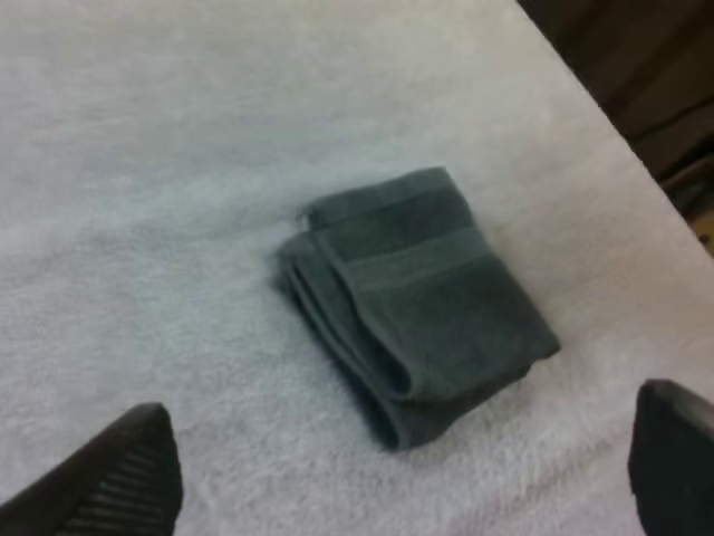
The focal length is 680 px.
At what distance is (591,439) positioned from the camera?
0.439 meters

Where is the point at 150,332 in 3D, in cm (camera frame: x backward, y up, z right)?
(-34.0, -2.6, -11.0)

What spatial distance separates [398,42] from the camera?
1.796 feet

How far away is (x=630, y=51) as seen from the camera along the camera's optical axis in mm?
1331

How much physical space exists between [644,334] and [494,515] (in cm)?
21.1

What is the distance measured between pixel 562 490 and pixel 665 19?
3.706ft

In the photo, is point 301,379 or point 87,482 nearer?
point 87,482

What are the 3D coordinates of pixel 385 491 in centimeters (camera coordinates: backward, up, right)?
(-35.6, -11.0, 0.8)

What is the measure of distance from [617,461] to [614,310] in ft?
0.392

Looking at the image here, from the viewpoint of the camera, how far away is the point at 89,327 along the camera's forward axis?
32.8 centimetres

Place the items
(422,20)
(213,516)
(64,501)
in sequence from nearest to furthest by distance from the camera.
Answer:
(64,501)
(213,516)
(422,20)

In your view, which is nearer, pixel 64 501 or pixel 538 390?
pixel 64 501

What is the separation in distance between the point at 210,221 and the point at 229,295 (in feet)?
0.156

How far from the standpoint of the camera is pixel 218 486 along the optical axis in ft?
1.043

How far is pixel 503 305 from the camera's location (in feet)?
1.496

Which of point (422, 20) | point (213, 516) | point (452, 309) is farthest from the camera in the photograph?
point (422, 20)

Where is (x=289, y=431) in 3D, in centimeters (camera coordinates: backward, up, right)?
(-34.7, -7.7, -4.1)

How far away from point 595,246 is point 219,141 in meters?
0.301

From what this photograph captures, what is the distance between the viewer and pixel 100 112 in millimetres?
390

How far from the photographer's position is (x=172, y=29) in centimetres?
44.5

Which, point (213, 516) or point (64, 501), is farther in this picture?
point (213, 516)

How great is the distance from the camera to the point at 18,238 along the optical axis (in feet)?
1.096

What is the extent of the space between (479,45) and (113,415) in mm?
447
